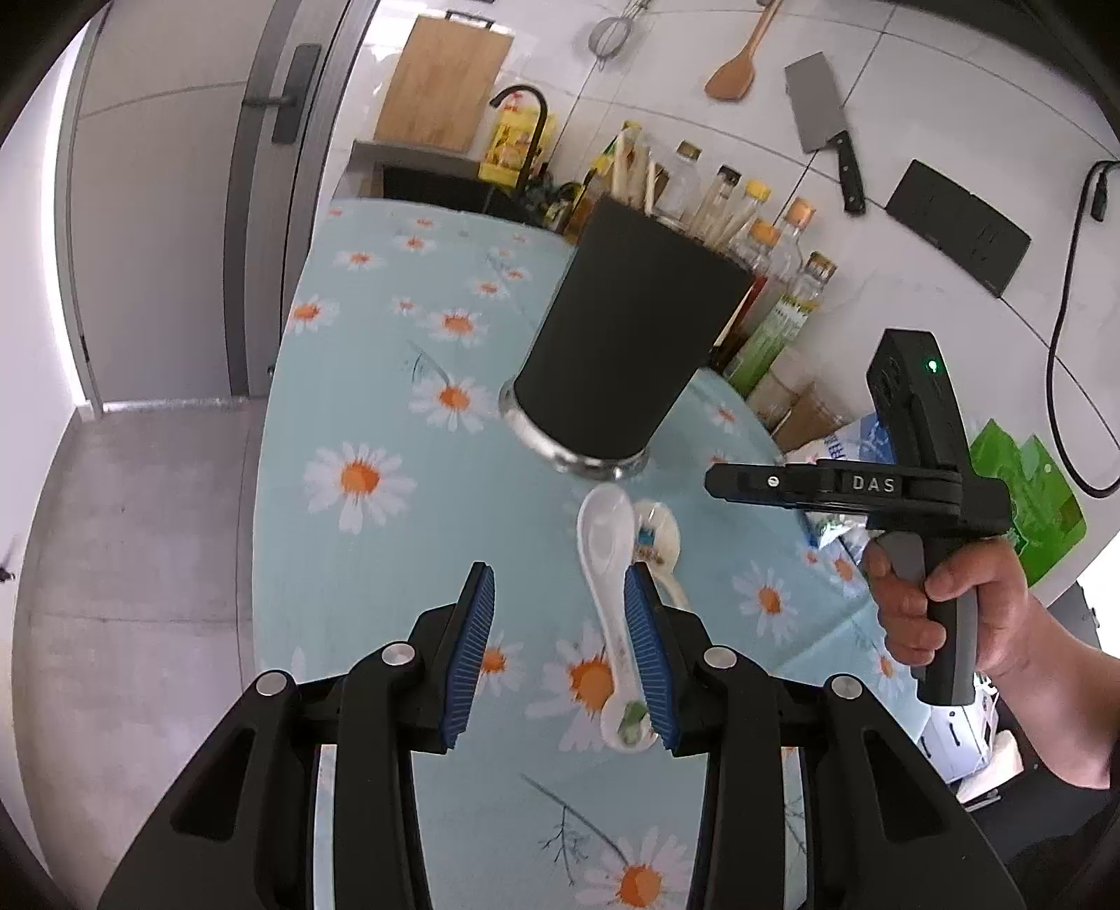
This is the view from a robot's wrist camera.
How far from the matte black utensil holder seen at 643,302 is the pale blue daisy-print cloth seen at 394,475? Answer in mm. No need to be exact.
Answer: roughly 164 millimeters
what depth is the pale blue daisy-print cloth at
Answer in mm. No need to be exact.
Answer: 227 millimeters, roughly.
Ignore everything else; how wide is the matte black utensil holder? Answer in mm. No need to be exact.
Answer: roughly 97 millimeters
